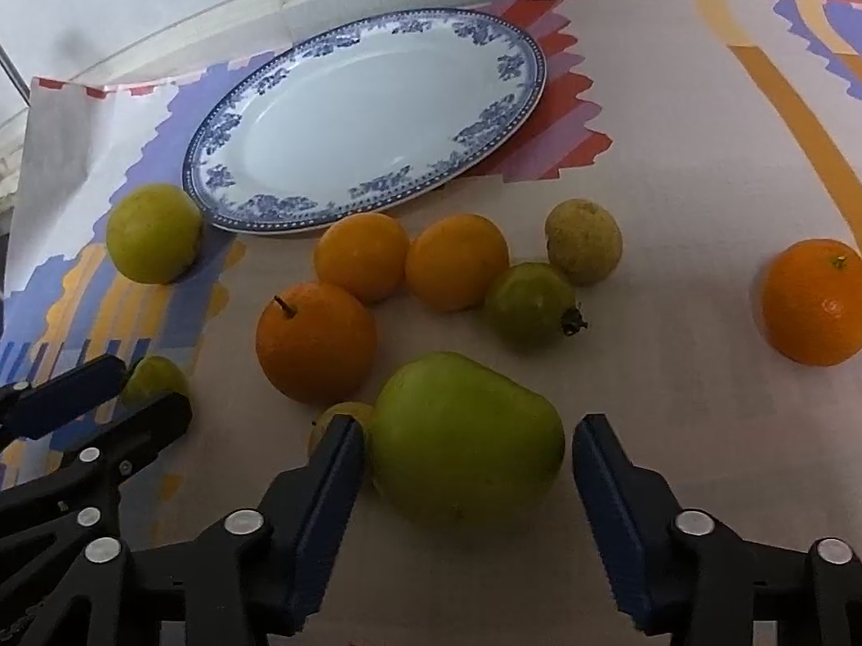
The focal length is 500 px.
distance from the orange at [817, 293] to the plate at [372, 113] (cm)? Number only. 23.7
Measure the width of the small green fruit at [531, 308] from the image. I need it in cm. Number only. 2.8
How far would I have to move to get from the yellow-green fruit at [154, 227] to the small green fruit at [531, 308] in a straight line (cm)? Number only. 16.9
Is the small green fruit at [531, 308] or is the plate the farther one from the camera? plate
